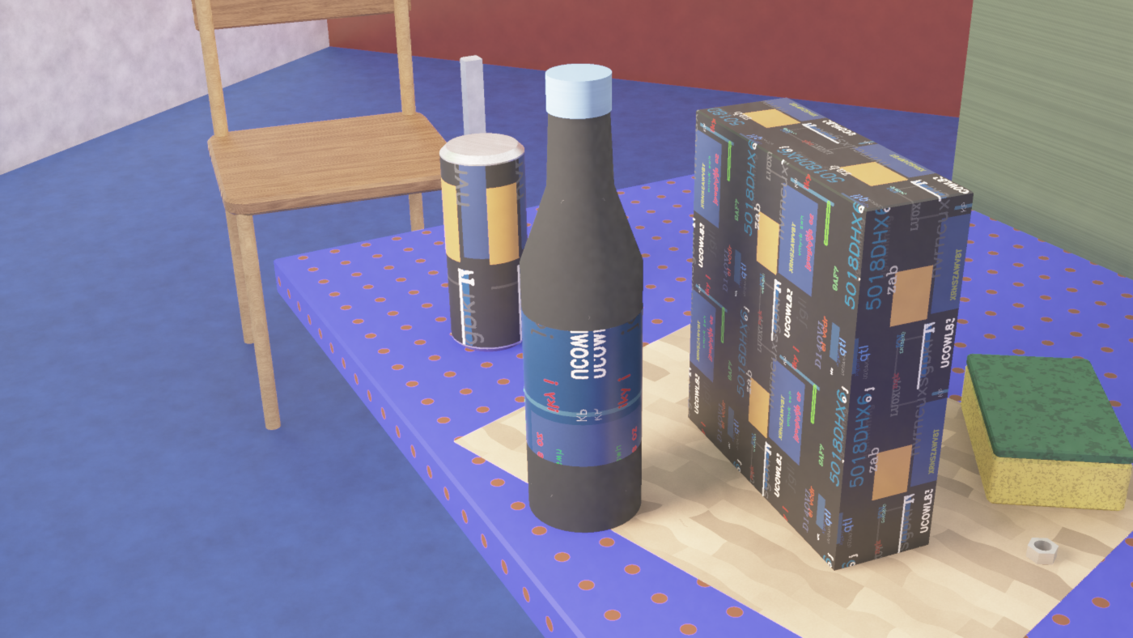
Depth to the box seen at (824, 321), please. Give it in centimeters.
Estimated at 58.7 cm.
How far off is the sponge seen at (1045, 433) from whoever took this picture (centimeters)?
66.5 cm from the camera.
How far is it from the sponge seen at (1045, 433) over to the can seen at (484, 238) (centimeters)?
Around 34.6 cm.
Please report the distance between the lens and the nut seen at (1041, 550). Give it in centimeters.
It's about 62.2 cm away.
Depth to the can seen at (484, 238), please. Give it in centimeters.
The depth is 79.7 cm.
